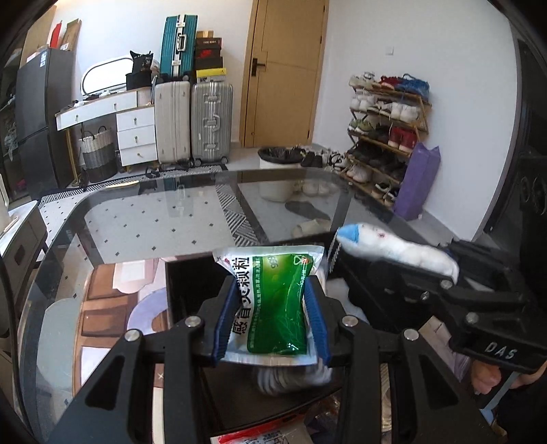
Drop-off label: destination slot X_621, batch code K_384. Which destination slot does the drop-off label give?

The label gives destination slot X_621.

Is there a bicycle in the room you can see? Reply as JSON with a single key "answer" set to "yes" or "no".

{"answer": "no"}

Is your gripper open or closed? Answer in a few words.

Closed around an item

Determine the distance from the green sachet at (x=274, y=307) to pixel (x=301, y=293).

19mm.

Give the depth of the green sachet at (x=274, y=307) relative to the camera.

114mm.

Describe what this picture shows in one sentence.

A black gripper holds a green and white packet over a dark open container on a glass table, while another gripper at the right holds a white and blue packet, with suitcases, a wooden door and a shoe rack in the background.

Along the viewing direction, how far away is pixel (x=425, y=108)?

1036mm.

